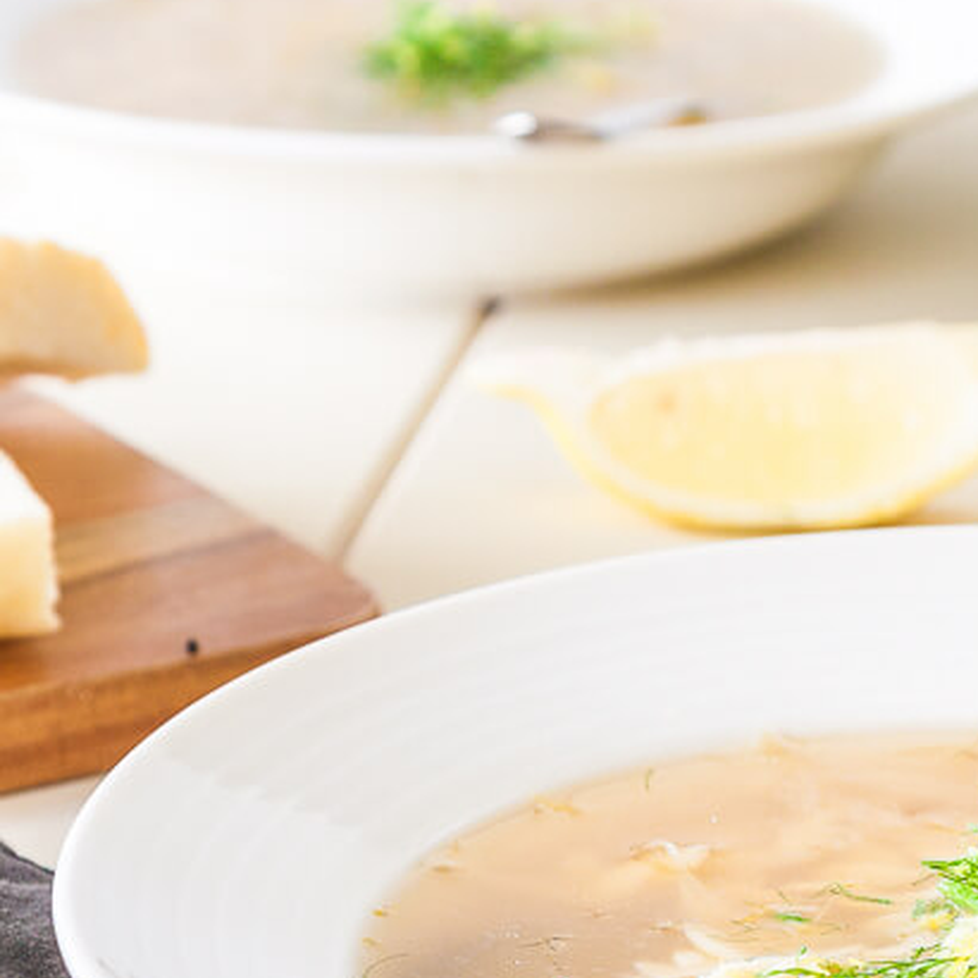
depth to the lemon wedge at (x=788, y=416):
27.0 in
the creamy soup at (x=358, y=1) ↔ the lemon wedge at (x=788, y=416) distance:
7.8 in
